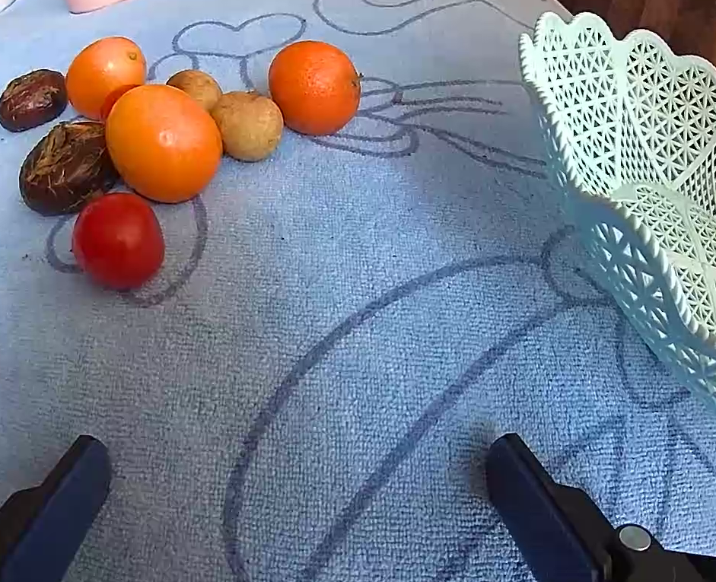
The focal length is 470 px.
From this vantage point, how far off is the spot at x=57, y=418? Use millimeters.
~104 mm
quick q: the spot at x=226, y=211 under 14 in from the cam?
Yes
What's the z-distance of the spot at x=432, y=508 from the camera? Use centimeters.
~10.2 cm
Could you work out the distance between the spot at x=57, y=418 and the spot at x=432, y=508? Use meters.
~0.100 m
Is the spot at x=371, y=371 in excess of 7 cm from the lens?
Yes
